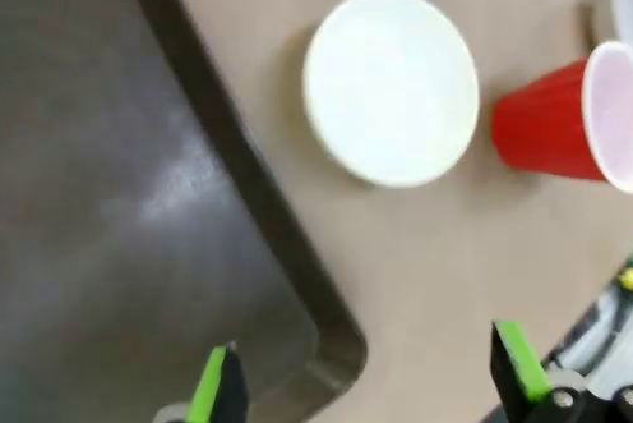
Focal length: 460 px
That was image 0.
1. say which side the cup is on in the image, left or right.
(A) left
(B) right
(B)
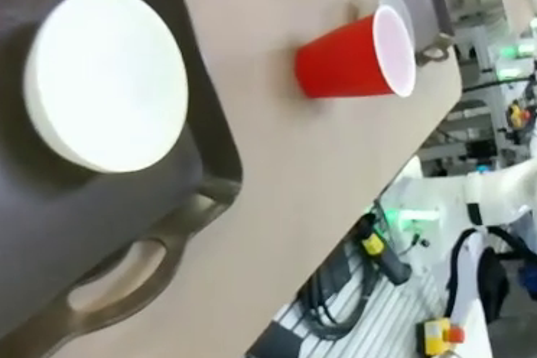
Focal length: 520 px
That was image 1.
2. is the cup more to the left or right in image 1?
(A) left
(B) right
(B)
